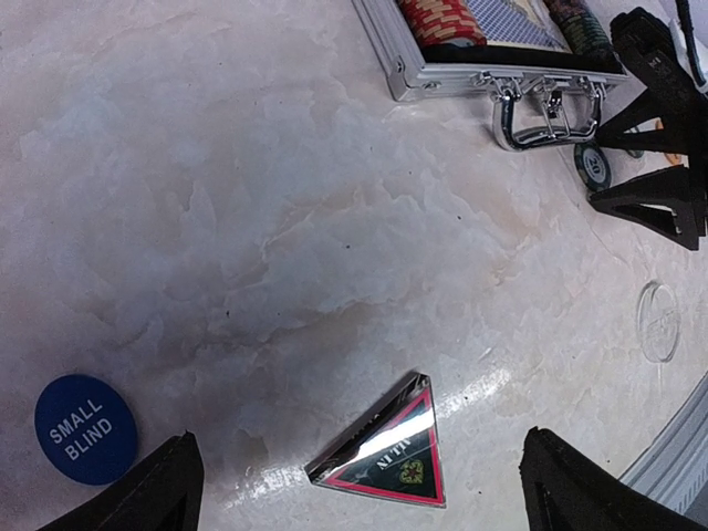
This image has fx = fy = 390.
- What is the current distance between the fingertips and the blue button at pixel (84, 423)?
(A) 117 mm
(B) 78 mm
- A
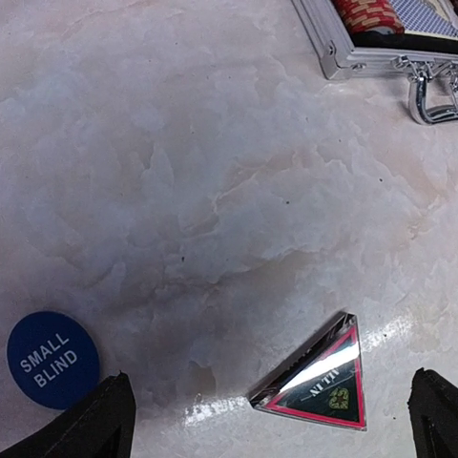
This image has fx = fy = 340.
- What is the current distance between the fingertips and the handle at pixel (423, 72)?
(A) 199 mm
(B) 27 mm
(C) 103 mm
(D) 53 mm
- A
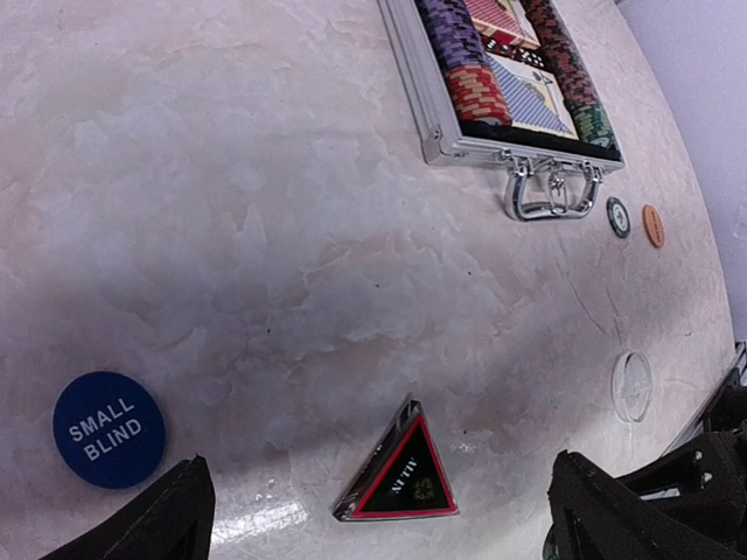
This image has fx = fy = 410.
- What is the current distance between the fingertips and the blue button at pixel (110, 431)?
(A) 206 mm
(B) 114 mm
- B
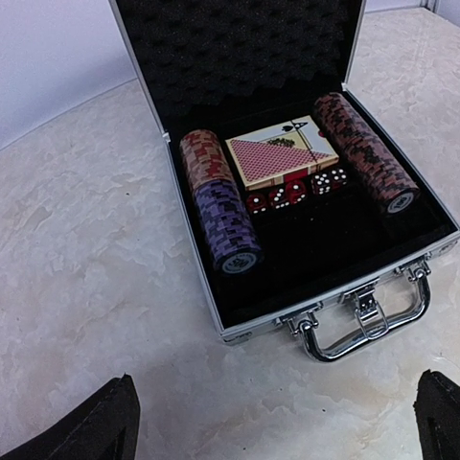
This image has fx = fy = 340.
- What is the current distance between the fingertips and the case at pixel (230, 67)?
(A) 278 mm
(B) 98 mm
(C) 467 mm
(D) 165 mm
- A
